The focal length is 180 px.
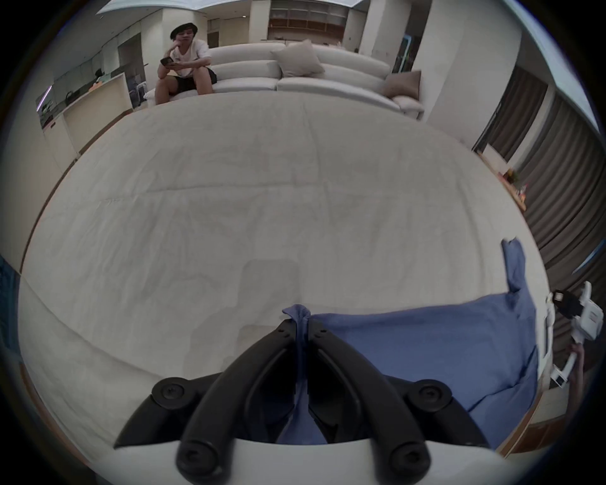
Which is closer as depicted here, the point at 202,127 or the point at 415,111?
the point at 202,127

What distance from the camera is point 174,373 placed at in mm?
102

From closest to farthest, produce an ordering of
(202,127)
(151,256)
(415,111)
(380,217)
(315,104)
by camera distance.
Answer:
(151,256) → (380,217) → (202,127) → (315,104) → (415,111)

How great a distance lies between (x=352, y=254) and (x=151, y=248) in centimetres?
22.4

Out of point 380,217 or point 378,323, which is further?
point 380,217

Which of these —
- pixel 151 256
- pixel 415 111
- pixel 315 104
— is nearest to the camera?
pixel 151 256

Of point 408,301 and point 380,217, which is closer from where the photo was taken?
point 408,301

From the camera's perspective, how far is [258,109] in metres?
0.369

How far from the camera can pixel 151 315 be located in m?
0.122

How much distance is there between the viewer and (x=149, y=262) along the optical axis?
0.146 m

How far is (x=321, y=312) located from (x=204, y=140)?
34.6 centimetres

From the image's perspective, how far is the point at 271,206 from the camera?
0.660ft

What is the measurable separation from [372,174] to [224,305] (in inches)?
10.86

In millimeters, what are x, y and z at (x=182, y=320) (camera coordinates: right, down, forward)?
(-108, 69, 127)

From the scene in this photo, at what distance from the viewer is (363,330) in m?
0.148

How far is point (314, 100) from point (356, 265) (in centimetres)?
56.0

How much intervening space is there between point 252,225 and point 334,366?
0.154 meters

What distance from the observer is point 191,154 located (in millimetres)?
243

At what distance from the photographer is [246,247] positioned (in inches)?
6.78

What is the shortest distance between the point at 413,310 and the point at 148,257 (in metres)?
0.292

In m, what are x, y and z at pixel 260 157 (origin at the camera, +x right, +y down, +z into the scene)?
(-0.065, -0.130, 0.248)

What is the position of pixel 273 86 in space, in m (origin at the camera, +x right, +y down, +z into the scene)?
(-0.244, -1.303, 1.108)

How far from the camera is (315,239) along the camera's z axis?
0.615ft
